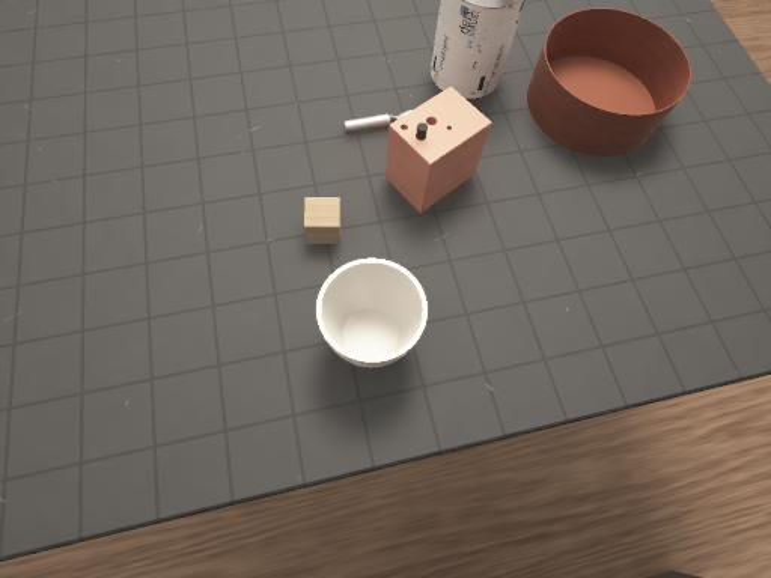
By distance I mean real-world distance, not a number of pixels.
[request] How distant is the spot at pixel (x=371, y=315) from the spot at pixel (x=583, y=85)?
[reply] about 346mm
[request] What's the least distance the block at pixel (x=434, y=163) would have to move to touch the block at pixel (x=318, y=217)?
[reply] about 59mm
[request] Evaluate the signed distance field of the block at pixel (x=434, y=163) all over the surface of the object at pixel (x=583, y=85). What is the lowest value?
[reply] about 91mm
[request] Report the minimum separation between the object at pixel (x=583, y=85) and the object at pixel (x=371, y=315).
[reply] about 236mm
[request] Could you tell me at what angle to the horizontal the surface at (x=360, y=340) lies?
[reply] about 0°
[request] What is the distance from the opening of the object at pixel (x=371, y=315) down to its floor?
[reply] about 60mm
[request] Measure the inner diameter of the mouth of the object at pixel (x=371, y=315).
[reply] about 71mm
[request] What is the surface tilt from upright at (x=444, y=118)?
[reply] about 89°
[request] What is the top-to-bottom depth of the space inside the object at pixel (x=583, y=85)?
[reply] about 55mm
